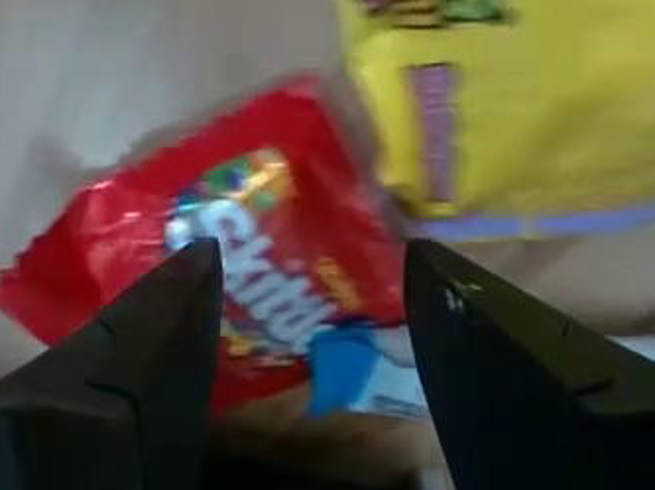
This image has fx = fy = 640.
Input: If you crop this photo from the top edge downward, is the red candy packet at pixel [303, 205] the last of the two to be cut away, compared with the yellow packet at pixel [553, 18]?
Output: Yes.
Input: In a camera coordinate system whose z axis points into the scene, would the blue-and-white bar at pixel [370, 372] sit at a higher z than the yellow packet at pixel [553, 18]?
Output: Yes.
Input: Measuring in pixels up from the bottom edge of the photo, is the blue-and-white bar at pixel [370, 372] at a lesser height than the red candy packet at pixel [303, 205]?
Output: Yes.
Input: When pixel columns are numbered from the left, which object has the smaller column index, the yellow packet at pixel [553, 18] or the red candy packet at pixel [303, 205]?
Output: The red candy packet.
Input: If the camera were focused on the yellow packet at pixel [553, 18], would switching to the blue-and-white bar at pixel [370, 372] mean focusing farther away?
Output: Yes.
Input: If a tool sweeps the blue-and-white bar at pixel [370, 372] rightward in the camera image, does the blue-and-white bar at pixel [370, 372] get closer to the yellow packet at pixel [553, 18]?
Output: Yes.
